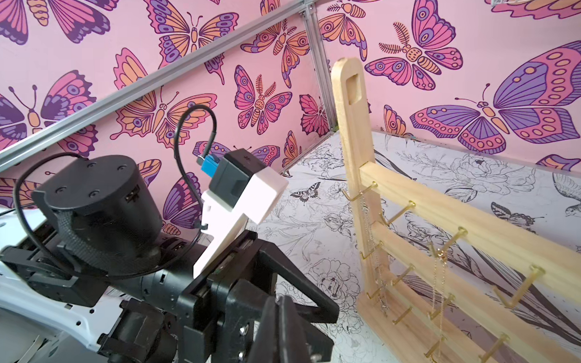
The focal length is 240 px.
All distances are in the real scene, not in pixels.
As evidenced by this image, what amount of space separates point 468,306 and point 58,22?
76.8cm

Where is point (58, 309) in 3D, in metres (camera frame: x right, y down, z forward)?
(-0.322, 0.166, 0.315)

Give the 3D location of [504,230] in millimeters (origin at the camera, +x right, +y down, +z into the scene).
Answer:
(141, 30, 165)

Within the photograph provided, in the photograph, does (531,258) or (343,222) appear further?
(343,222)

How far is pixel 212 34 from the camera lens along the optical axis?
603 mm

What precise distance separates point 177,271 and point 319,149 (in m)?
0.67

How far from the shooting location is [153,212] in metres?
0.20

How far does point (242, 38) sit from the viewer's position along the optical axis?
627 mm

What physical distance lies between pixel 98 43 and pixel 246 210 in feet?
1.90

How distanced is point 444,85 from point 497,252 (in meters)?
0.53

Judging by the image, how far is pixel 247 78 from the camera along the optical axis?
0.69m

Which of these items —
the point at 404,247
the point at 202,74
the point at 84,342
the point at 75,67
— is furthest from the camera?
the point at 202,74

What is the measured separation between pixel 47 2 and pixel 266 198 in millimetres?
618

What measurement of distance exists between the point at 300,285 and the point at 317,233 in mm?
375

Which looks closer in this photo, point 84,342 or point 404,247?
point 404,247

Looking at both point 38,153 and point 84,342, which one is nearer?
point 84,342

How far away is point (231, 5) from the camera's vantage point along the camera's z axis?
610 mm

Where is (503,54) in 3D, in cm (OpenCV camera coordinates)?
(40.2, -22.5, 46.7)

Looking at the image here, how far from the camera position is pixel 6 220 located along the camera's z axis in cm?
23.9

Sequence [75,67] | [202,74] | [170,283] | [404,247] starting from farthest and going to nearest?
1. [202,74]
2. [75,67]
3. [404,247]
4. [170,283]

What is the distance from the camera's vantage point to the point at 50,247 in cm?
19.6

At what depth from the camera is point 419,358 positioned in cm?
33.8

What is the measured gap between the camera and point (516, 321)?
0.660 feet
